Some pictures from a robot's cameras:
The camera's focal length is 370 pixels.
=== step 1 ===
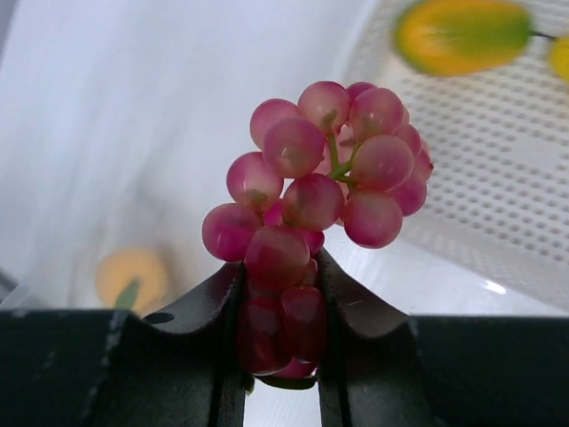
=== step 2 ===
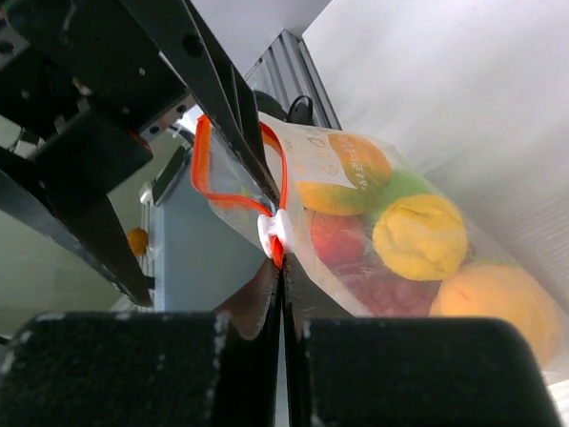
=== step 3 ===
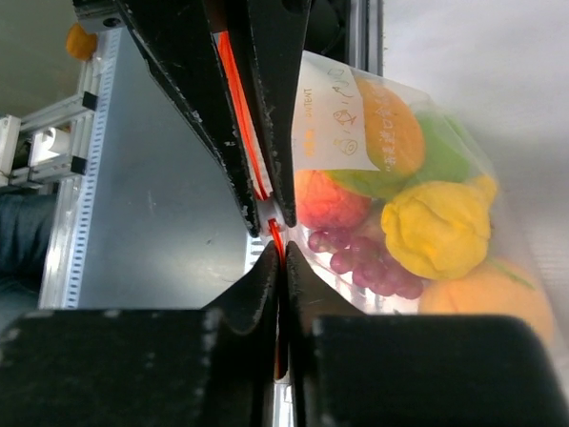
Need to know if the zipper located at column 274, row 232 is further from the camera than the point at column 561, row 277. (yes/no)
No

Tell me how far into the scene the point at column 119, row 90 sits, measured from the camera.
Around 66.9 cm

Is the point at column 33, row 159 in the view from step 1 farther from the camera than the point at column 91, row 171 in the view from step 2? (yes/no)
Yes

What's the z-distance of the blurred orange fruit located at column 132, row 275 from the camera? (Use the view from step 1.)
Around 46.7 cm

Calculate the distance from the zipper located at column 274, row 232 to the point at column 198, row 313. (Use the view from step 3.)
Around 11.4 cm

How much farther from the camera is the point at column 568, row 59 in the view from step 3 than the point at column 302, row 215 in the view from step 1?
17.3 cm

